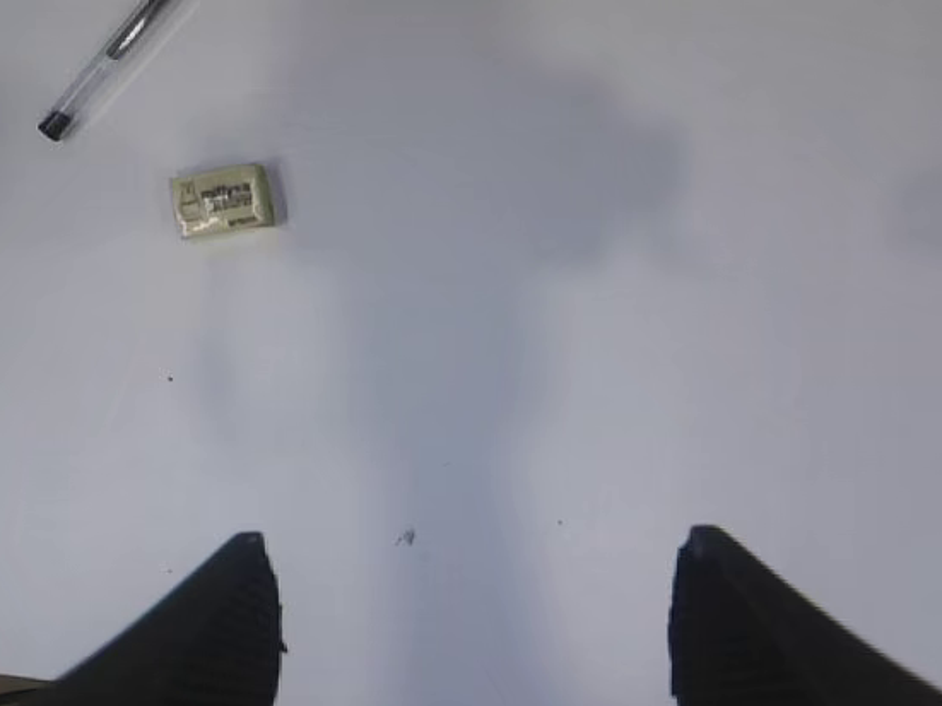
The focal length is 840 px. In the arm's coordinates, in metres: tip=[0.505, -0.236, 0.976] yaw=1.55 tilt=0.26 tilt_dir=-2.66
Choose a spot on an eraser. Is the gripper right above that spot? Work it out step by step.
Eraser: at (228, 200)
Where the gripper would land: (524, 348)
Error right in the picture ~ -0.105 m
Error up in the picture ~ 0.051 m
Picture right, in the arm's axes = (cos(yaw), sin(yaw)) = (cos(1.55), sin(1.55)) = (0.021, 1.000)
Picture up, in the arm's axes = (-sin(yaw), cos(yaw)) = (-1.000, 0.021)
Move = error right * picture right + error up * picture up = -0.105 * (0.021, 1.000) + 0.051 * (-1.000, 0.021) = (-0.053, -0.104) m
New position = tip + move = (0.505, -0.236) + (-0.053, -0.104) = (0.452, -0.340) m
Distance to move = sqrt((-0.053)**2 + (-0.104)**2) = 0.117 m
Lined up (within 0.02 m)? 0.117 >= 0.02, so no
